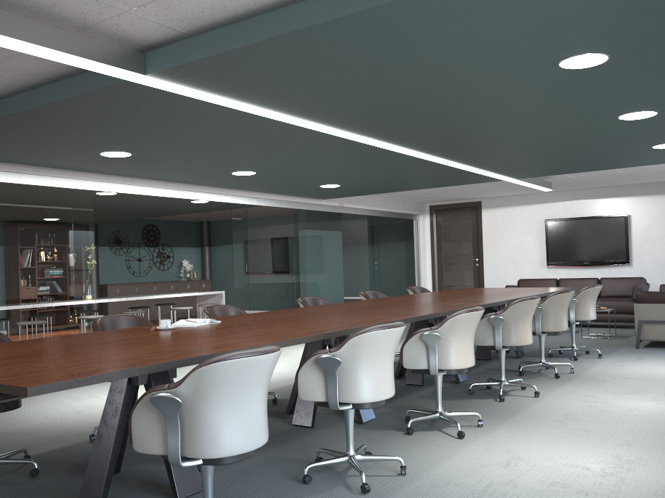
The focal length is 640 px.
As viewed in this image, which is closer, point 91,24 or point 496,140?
point 91,24

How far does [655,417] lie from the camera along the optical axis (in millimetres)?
4159

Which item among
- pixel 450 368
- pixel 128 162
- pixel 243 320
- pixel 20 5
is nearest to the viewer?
pixel 20 5

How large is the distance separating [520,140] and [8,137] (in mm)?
3950

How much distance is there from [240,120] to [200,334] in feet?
5.31

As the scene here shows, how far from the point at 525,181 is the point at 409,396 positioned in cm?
425

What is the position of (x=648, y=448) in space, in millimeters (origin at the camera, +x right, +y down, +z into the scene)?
(1709, 1079, 3502)

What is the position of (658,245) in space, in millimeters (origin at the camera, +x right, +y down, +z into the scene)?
(5132, -61, 10247)

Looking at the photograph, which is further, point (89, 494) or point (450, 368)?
point (450, 368)

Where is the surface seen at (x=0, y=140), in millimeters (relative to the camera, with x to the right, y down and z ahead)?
(-2409, -788, 4642)

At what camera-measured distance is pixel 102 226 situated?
13.3 m

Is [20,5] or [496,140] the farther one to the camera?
[496,140]

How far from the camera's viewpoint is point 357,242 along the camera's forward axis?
10.6 m

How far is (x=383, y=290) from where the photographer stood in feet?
36.7

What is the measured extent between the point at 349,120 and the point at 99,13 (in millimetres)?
1943

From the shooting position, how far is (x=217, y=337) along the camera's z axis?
3.18 m

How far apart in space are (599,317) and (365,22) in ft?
26.3

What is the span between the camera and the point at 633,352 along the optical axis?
7.02 metres

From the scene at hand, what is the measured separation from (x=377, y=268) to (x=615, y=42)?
816cm

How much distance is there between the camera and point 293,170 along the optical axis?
6.58 metres

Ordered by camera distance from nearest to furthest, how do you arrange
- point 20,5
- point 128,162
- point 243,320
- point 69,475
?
point 20,5
point 69,475
point 243,320
point 128,162

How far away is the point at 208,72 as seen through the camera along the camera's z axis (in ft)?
10.6

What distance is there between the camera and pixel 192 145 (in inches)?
201
